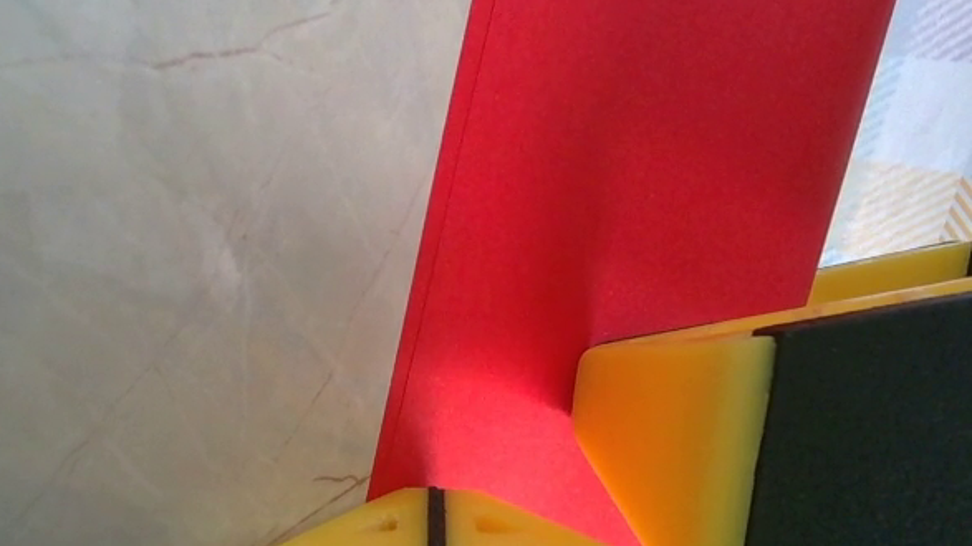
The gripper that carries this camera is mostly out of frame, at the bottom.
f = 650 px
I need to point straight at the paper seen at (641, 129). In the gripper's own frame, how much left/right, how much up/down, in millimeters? right 30 / up 51
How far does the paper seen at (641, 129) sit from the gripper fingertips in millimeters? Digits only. 64
